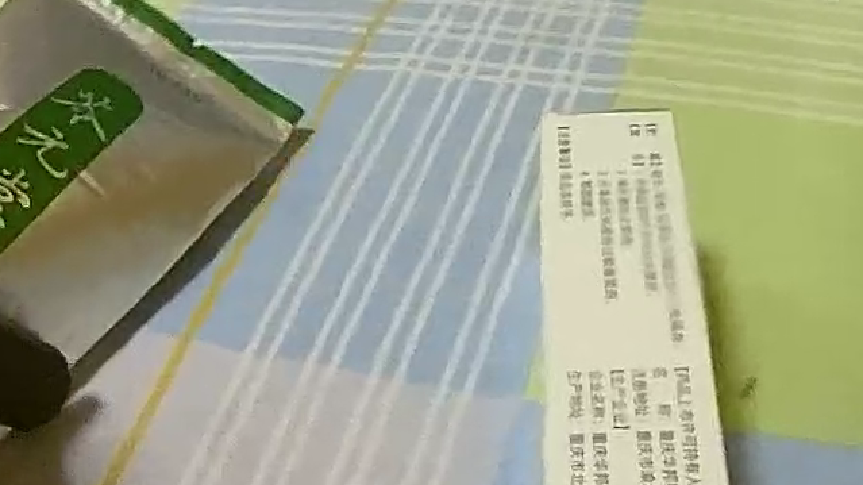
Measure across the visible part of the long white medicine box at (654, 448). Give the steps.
Real size ≈ 2.3 cm
Edge pixels: (542, 452), (724, 447)
Apparent size = √((724 − 542)² + (452 − 447)²) = 182 px
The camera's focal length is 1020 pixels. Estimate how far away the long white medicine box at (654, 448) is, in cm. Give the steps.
Distance from the camera = focal length × real size / apparent size = 1020 × 2.3 / 182 = 12.9 cm
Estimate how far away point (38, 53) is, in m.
0.202
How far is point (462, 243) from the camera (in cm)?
22.5
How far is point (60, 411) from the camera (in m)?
0.195
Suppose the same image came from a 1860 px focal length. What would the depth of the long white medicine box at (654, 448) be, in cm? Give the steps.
Distance from the camera = focal length × real size / apparent size = 1860 × 2.3 / 182 = 23.5 cm
